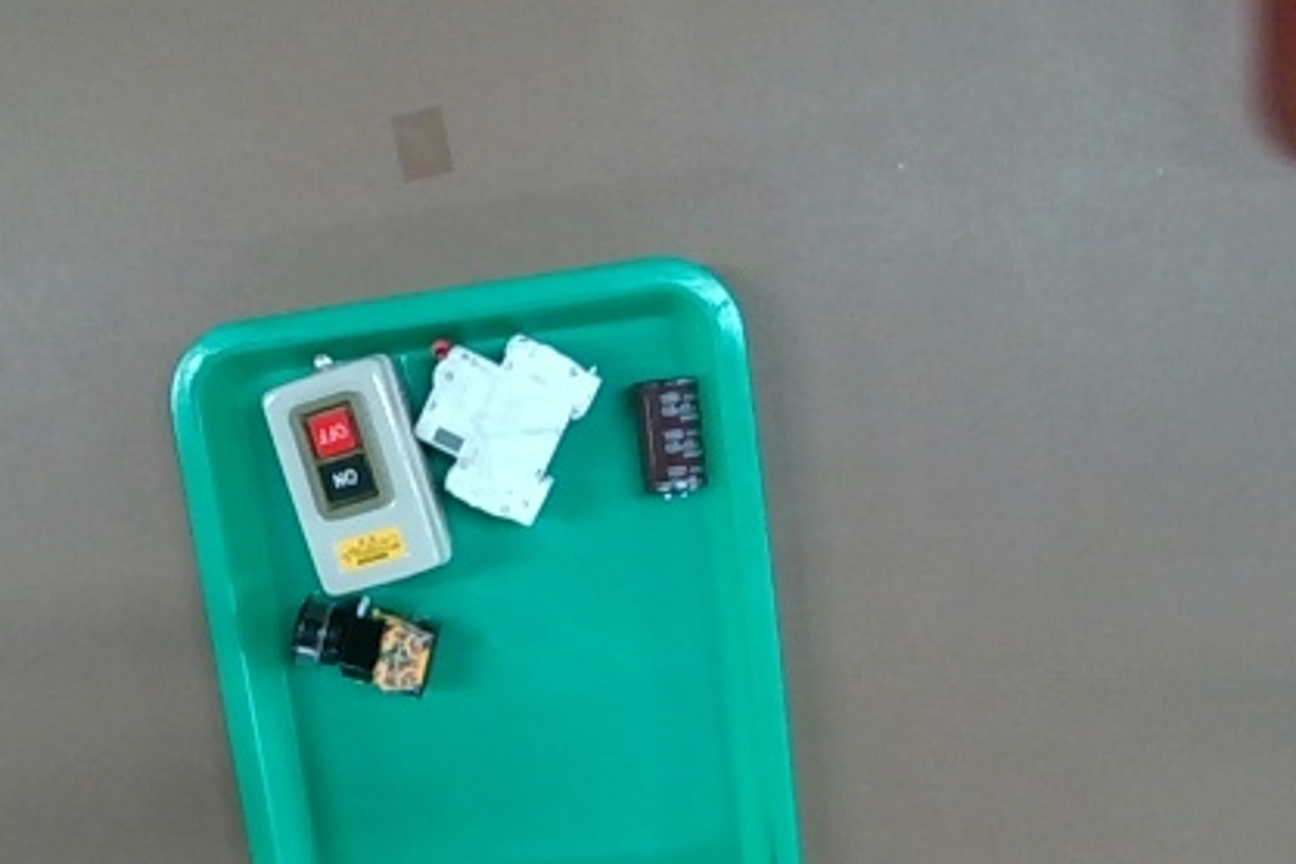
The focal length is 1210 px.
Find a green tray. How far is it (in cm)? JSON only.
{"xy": [579, 806], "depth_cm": 59.9}
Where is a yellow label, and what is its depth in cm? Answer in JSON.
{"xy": [371, 548], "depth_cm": 53.8}
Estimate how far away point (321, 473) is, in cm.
53.1
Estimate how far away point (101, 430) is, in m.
0.591
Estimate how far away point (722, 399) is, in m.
0.534
